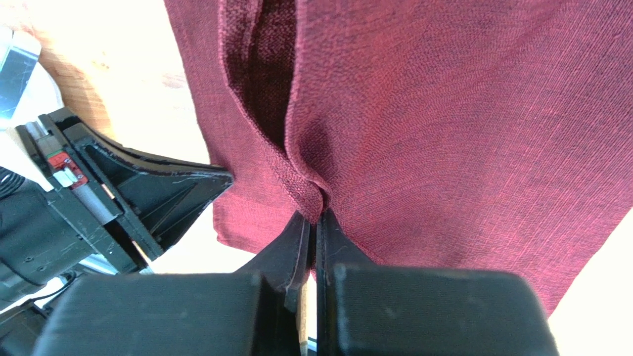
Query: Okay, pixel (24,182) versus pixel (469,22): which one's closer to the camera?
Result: Pixel (469,22)
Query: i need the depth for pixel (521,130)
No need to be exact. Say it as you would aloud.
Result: One hundred sixty-five millimetres
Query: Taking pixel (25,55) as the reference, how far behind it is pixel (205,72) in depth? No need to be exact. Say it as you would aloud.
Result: Ninety-four millimetres
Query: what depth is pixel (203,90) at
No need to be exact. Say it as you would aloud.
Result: Two hundred thirty-nine millimetres
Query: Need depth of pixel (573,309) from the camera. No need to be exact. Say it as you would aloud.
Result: Two hundred eleven millimetres
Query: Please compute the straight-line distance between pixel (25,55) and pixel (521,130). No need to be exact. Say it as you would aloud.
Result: Two hundred thirty-six millimetres
